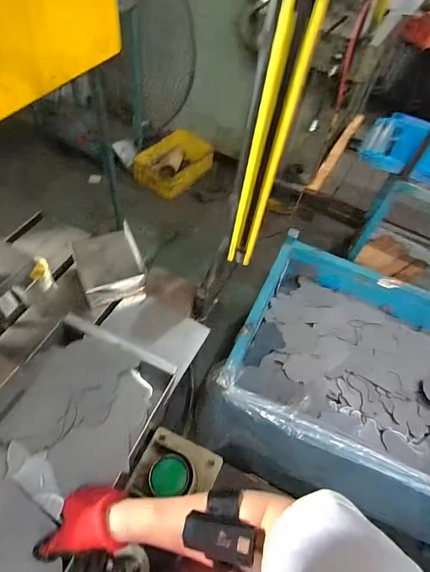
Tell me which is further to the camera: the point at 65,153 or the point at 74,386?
the point at 65,153

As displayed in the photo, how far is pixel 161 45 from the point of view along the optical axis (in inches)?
91.54

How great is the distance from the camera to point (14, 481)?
0.50 m

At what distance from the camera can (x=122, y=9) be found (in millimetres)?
2086

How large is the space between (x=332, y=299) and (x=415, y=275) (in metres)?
0.69

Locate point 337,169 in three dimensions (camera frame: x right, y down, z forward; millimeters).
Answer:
(872, -833, 2492)

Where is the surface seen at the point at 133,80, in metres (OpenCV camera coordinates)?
(-0.573, -1.433, 2.372)

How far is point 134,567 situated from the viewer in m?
0.53

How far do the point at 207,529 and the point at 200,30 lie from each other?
275.4 cm

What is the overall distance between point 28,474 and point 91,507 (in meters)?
0.16

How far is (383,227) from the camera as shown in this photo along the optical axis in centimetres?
214.8

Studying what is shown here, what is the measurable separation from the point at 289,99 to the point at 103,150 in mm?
2266

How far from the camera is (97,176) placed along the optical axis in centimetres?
249.2

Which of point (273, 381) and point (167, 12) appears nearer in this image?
point (273, 381)

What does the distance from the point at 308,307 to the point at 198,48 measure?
2018 millimetres

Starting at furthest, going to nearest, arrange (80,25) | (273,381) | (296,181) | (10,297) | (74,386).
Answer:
(296,181) → (273,381) → (10,297) → (74,386) → (80,25)

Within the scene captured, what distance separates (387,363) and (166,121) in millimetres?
2268

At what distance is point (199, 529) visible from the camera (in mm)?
341

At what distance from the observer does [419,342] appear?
4.640ft

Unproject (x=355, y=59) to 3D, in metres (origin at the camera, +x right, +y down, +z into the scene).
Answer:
(0.598, -0.971, 1.486)

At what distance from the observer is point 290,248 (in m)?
1.45

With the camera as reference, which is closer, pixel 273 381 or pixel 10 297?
pixel 10 297

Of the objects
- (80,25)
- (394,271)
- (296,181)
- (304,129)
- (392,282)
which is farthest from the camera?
(296,181)
